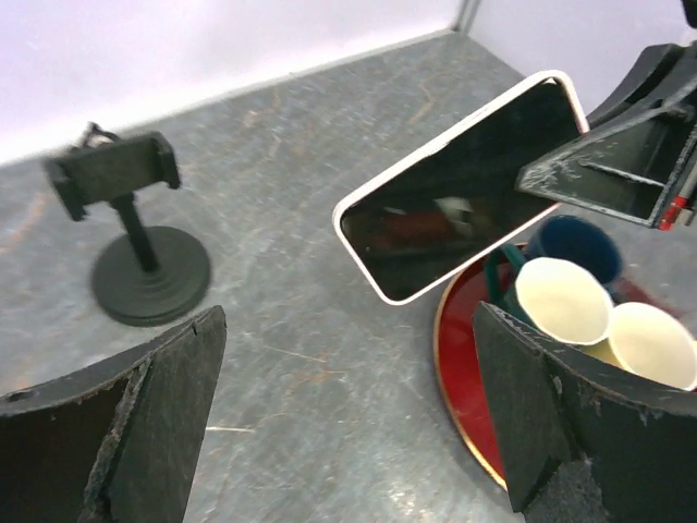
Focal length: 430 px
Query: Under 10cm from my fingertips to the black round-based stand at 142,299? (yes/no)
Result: no
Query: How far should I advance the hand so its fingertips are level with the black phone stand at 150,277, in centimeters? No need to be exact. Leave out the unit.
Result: 17
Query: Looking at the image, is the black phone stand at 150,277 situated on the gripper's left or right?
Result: left
